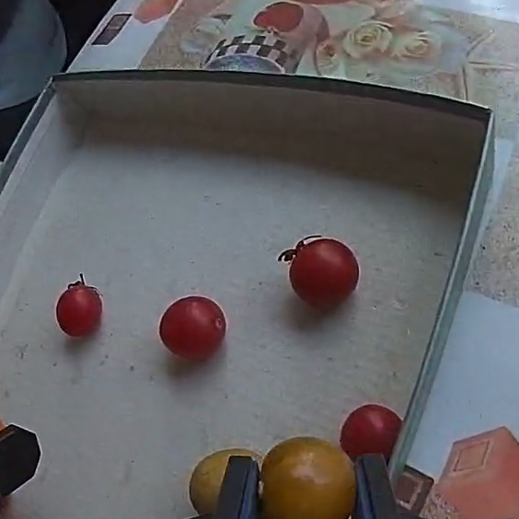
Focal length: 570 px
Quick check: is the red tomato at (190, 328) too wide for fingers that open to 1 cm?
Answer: yes
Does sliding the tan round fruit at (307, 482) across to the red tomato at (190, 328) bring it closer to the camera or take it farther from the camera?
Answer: farther
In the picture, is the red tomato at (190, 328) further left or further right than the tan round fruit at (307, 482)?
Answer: left
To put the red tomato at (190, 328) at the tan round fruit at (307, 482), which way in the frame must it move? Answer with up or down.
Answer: down
